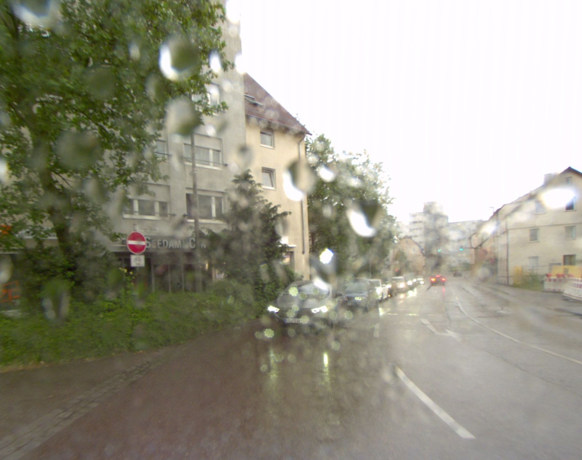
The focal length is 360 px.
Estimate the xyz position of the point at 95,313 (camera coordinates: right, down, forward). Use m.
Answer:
(-4.68, 1.92, 7.66)

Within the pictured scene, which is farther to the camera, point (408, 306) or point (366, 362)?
point (408, 306)

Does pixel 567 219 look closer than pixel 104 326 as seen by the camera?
No

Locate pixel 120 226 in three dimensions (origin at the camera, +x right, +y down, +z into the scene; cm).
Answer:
(-704, -18, 1387)

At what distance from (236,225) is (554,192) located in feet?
131

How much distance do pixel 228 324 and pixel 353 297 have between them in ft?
24.6

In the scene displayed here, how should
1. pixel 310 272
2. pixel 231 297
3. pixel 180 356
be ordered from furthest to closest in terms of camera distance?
pixel 310 272 > pixel 231 297 > pixel 180 356

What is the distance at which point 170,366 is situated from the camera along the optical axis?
21.1ft

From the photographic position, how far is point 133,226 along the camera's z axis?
14245 mm

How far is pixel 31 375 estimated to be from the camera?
5.93 m

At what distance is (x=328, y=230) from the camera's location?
3705 cm

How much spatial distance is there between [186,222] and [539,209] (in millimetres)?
39988

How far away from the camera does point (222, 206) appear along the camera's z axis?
58.4 ft

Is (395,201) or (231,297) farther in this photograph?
(395,201)

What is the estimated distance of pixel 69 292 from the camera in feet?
26.8

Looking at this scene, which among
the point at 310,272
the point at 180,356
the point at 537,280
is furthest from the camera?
the point at 537,280

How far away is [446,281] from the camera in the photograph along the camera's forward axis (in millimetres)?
52786

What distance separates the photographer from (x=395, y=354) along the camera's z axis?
7.77m

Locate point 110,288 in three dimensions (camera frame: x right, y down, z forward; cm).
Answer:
(-480, 149, 871)

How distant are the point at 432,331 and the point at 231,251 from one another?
25.1ft

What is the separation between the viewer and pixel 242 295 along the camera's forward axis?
40.1ft

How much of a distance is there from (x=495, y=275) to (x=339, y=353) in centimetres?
5683

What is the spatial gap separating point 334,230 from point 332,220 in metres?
1.97
